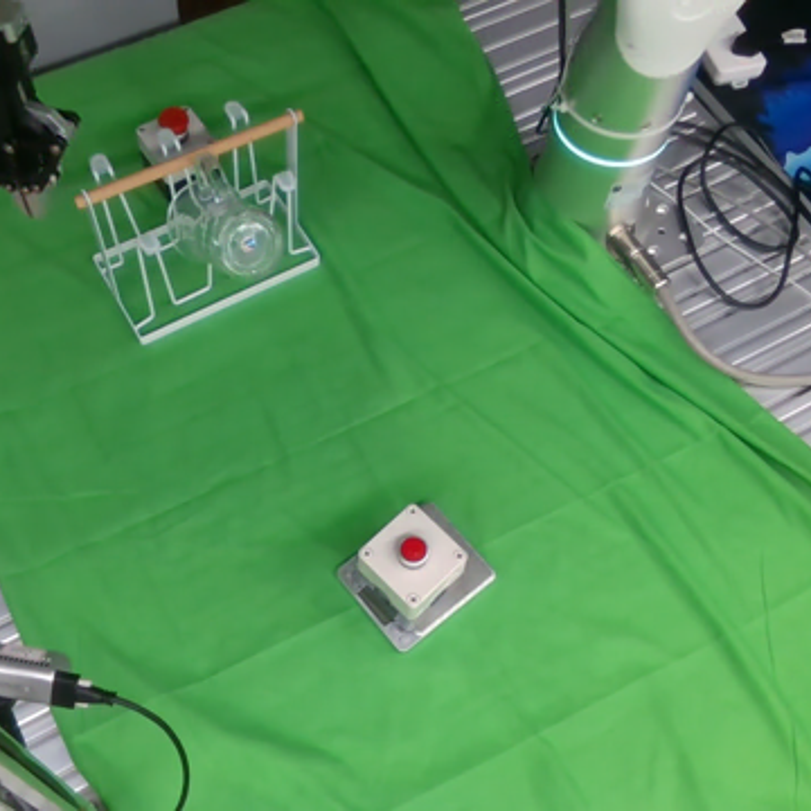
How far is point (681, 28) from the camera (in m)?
0.92
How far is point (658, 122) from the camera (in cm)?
103.2
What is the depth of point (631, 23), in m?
0.91
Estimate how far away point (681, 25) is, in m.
0.91
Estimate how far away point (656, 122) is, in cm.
102.9
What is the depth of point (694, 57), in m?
0.96
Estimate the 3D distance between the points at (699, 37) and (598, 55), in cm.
9.3
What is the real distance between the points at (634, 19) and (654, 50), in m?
0.05
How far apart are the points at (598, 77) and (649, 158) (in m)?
0.13
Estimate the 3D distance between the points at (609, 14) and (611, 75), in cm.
6.2
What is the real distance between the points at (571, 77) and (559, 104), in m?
0.04
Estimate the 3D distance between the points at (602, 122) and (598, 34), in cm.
9.1
